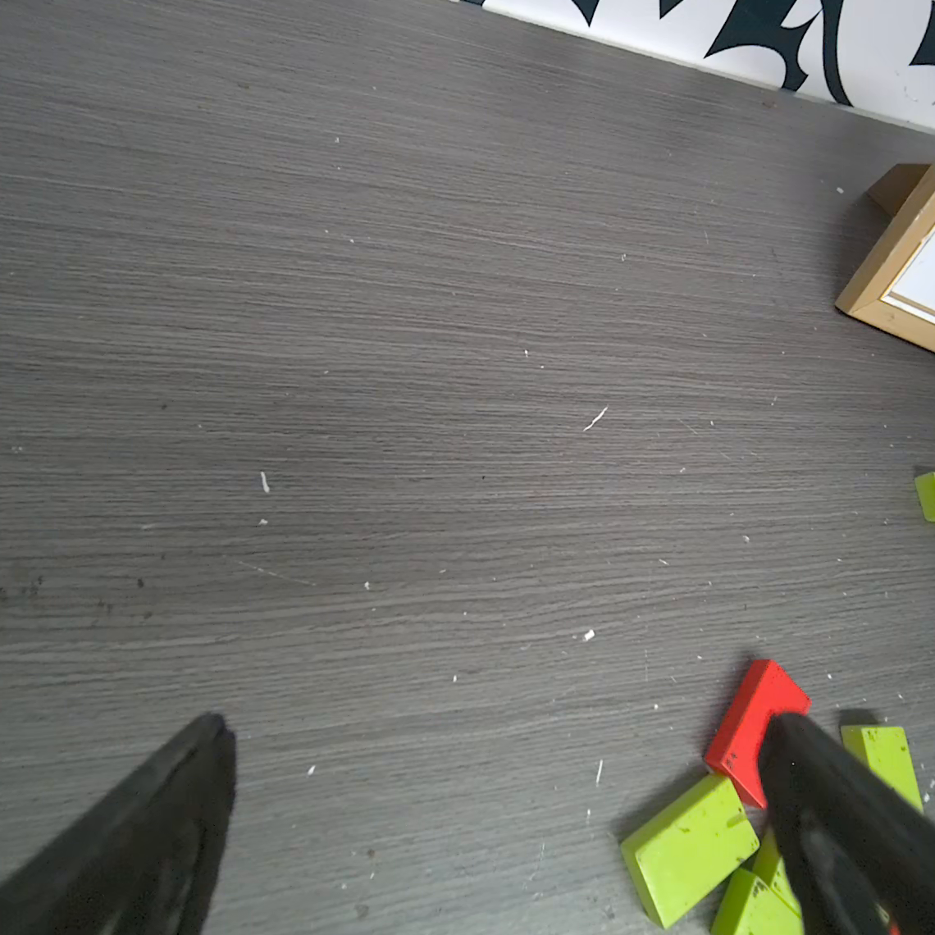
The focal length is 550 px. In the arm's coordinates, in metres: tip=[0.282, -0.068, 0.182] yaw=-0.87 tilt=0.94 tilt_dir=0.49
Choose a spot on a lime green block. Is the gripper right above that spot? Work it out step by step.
Lime green block: pixel (684, 851)
Where the gripper would land: (381, 729)
Gap right in the picture ≈ 0.136 m
Gap up in the picture ≈ -0.045 m
Picture right, in the arm's axes = (cos(yaw), sin(yaw)) = (cos(-0.87), sin(-0.87)) = (0.645, -0.764)
Picture up, in the arm's axes = (-sin(yaw), cos(yaw)) = (0.764, 0.645)
Move = gap right · picture right + gap up · picture up = 0.136 · (0.645, -0.764) + (-0.045) · (0.764, 0.645) = (0.053, -0.133) m
New position = tip + move = (0.282, -0.068) + (0.053, -0.133) = (0.335, -0.201) m
Length of the move = √(0.053² + (-0.133)²) = 0.143 m
Lined up (within 0.02 m)? 0.143 ≥ 0.02, so no
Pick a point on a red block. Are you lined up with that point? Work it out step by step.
Red block: pixel (766, 694)
Where the gripper would land: (381, 729)
Gap right in the picture ≈ 0.193 m
Gap up in the picture ≈ 0.015 m
Picture right, in the arm's axes = (cos(yaw), sin(yaw)) = (cos(-0.87), sin(-0.87)) = (0.645, -0.764)
Picture up, in the arm's axes = (-sin(yaw), cos(yaw)) = (0.764, 0.645)
Move = gap right · picture right + gap up · picture up = 0.193 · (0.645, -0.764) + 0.015 · (0.764, 0.645) = (0.136, -0.138) m
New position = tip + move = (0.282, -0.068) + (0.136, -0.138) = (0.418, -0.206) m
Length of the move = √(0.136² + (-0.138)²) = 0.194 m
Lined up (within 0.02 m)? 0.194 ≥ 0.02, so no
